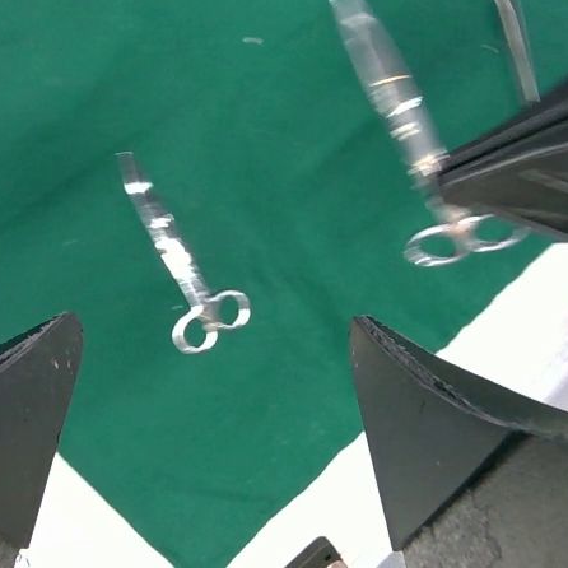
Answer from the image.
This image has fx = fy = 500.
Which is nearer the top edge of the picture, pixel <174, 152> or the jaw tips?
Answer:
pixel <174, 152>
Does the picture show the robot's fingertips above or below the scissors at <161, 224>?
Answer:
below
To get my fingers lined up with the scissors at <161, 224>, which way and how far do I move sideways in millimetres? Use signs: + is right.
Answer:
-41
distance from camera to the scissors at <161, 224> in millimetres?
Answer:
307
